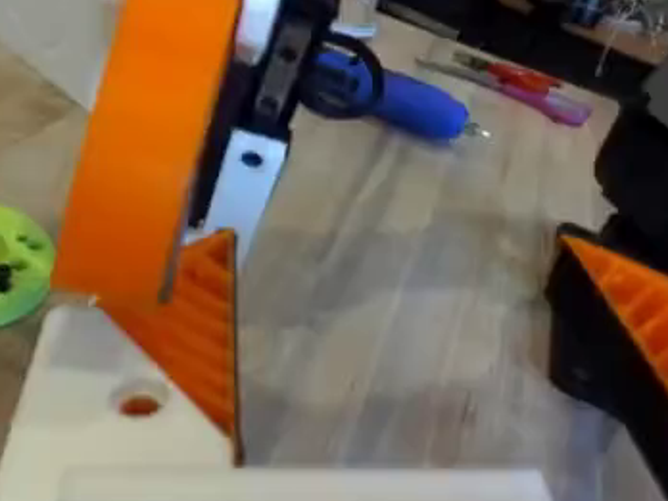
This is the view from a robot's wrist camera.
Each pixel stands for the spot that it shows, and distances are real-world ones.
**Please compute the straight-line distance between the point at (519, 457) and the point at (651, 219).**
approx. 16.1 centimetres

**Please compute the straight-line distance between the point at (400, 91) and the point at (567, 48).**
approx. 152.7 centimetres

**Please compute the straight-line distance between the point at (248, 200) and the point at (29, 73).**
approx. 40.6 centimetres

